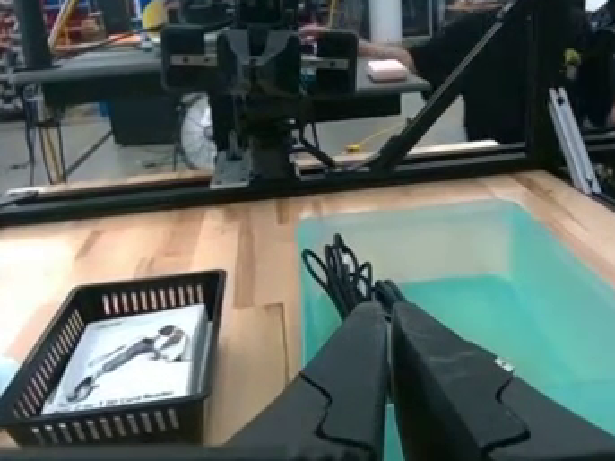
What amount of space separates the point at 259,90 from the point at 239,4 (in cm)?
8.7

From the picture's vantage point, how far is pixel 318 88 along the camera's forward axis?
0.593 meters

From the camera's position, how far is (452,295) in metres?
0.529

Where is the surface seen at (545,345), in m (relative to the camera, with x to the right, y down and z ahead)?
(0.186, 0.089, 0.443)

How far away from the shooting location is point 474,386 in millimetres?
71

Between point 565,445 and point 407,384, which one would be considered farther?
point 407,384

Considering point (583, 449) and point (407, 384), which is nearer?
point (583, 449)

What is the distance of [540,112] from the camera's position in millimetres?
717

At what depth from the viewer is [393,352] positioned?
91 mm

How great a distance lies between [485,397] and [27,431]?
0.380 m

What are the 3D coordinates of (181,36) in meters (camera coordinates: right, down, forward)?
(-0.122, -0.189, 0.570)

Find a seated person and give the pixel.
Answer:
(488,78)

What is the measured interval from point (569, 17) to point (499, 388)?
2.373 ft

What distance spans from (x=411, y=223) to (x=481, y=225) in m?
0.065

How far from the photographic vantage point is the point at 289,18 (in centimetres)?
57.1

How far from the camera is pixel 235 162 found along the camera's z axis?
77.8cm

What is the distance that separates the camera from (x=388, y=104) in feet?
2.582
